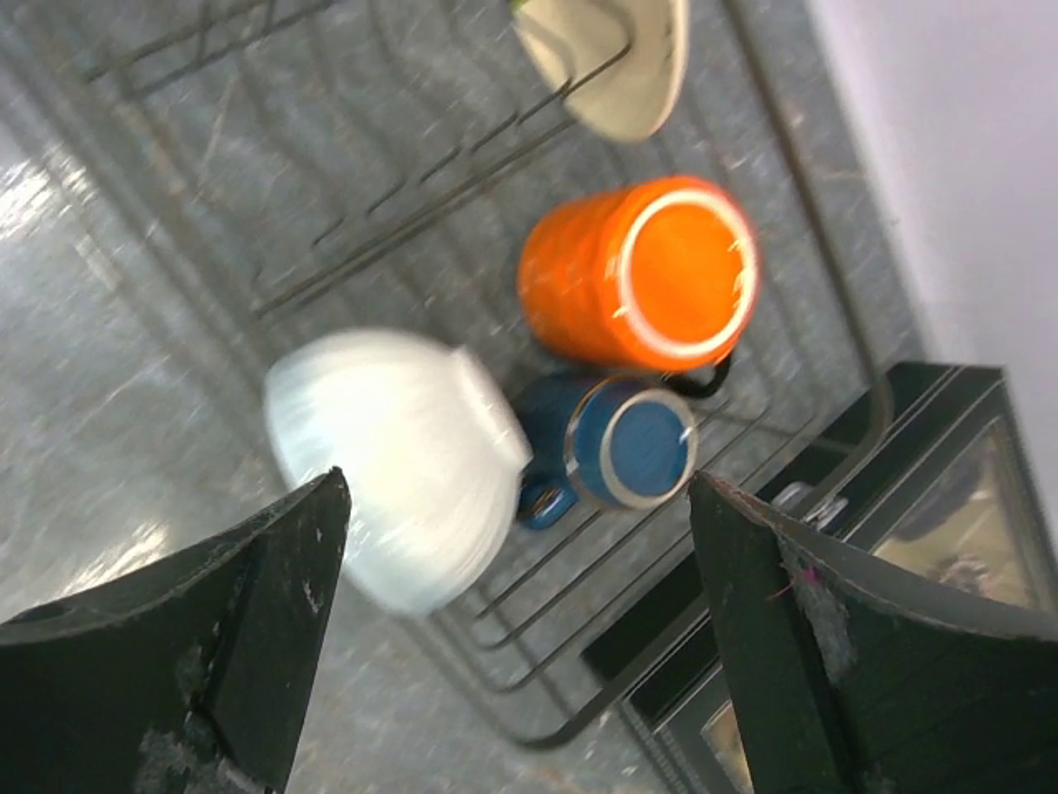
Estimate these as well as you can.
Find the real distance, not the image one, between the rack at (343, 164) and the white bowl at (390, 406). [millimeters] Approximately 157 mm
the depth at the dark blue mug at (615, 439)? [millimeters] Approximately 276 mm
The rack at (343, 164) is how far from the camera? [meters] Approximately 0.314 m
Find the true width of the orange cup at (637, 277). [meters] Approximately 0.076 m
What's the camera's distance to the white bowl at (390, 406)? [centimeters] Approximately 21.8 cm
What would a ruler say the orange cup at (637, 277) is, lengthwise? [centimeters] Approximately 11.3 cm
